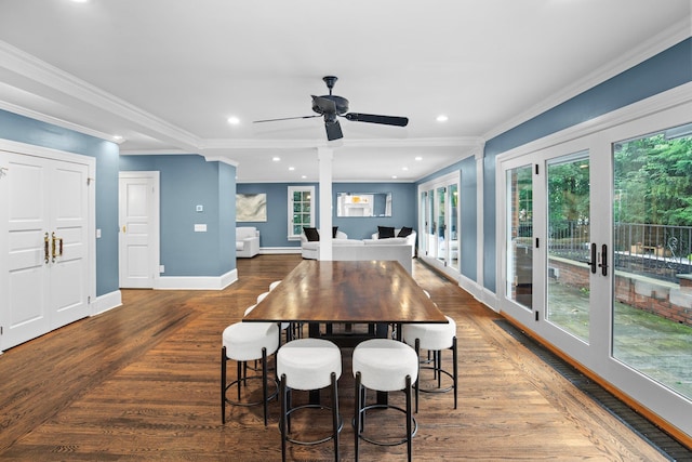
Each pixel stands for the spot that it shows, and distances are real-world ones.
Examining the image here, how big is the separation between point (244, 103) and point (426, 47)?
193 centimetres

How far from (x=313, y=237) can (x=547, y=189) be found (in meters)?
7.44

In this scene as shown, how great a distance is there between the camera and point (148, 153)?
237 inches

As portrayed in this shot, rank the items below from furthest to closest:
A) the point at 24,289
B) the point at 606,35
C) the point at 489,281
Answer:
the point at 489,281 > the point at 24,289 > the point at 606,35

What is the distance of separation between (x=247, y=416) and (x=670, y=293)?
2792 mm

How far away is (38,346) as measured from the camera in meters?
3.49

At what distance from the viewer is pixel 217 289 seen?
6070mm

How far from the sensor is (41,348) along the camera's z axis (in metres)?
3.44

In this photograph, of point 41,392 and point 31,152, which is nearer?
point 41,392

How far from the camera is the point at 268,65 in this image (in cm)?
266

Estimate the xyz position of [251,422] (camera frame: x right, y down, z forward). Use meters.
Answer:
(-0.59, 1.20, 2.23)

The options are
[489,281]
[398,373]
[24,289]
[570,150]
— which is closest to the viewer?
[398,373]

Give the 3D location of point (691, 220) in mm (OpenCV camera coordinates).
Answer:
(2010, -63, 2074)

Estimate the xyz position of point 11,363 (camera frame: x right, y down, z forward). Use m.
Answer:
(-2.92, 1.15, 3.11)

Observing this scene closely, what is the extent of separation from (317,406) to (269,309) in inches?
26.8

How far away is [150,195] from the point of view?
238 inches

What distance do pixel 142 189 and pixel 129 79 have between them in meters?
3.63

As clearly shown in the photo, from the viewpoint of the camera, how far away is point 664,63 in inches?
86.4

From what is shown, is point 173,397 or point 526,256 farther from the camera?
point 526,256

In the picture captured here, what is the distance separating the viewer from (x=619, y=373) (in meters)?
2.52

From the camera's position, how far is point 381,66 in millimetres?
2678

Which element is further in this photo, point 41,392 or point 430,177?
point 430,177

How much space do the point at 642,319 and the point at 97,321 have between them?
5376 millimetres
